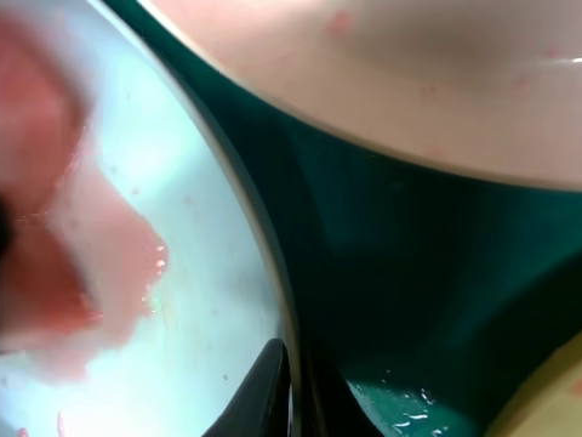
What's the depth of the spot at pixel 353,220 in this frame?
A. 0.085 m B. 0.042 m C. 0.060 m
A
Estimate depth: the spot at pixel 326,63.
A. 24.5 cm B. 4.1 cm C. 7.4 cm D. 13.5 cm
C
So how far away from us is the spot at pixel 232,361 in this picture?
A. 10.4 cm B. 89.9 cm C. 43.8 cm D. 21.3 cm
A
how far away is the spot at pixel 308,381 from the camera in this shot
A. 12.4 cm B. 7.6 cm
B
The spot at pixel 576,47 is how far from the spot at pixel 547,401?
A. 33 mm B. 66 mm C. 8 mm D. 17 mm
B
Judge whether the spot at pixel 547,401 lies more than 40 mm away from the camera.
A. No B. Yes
B
